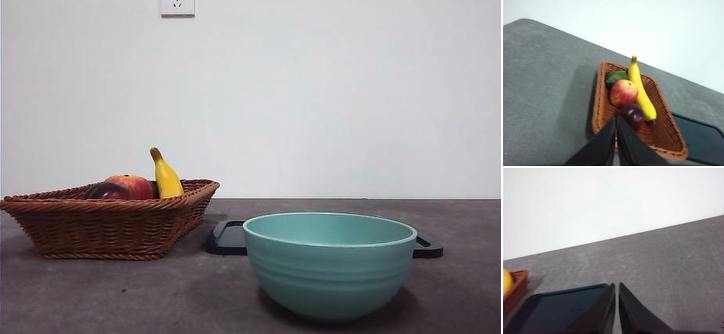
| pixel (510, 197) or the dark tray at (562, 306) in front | the dark tray at (562, 306) |
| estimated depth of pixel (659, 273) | 17.8 in |
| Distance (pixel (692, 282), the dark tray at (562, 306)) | 13.6 in |
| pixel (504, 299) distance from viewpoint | 16.7 in |
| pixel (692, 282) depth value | 15.3 in |
